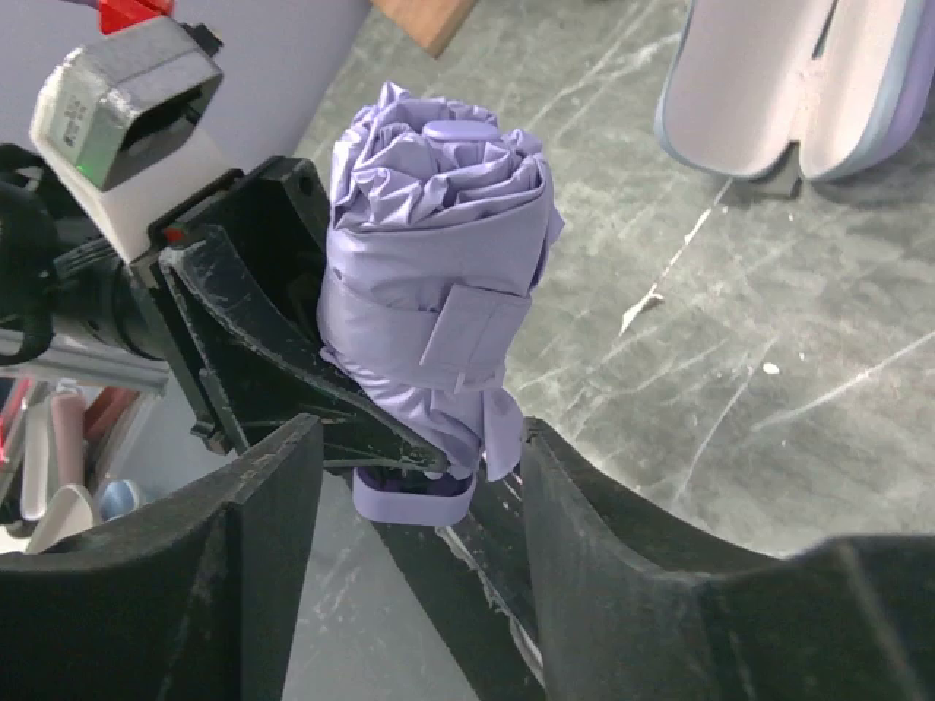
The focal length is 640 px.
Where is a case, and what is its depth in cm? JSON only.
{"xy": [799, 72], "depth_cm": 34.3}
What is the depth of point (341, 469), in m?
0.263
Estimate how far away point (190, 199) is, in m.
0.223
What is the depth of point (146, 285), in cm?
21.2
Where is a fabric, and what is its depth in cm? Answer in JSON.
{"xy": [443, 218], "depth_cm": 17.0}
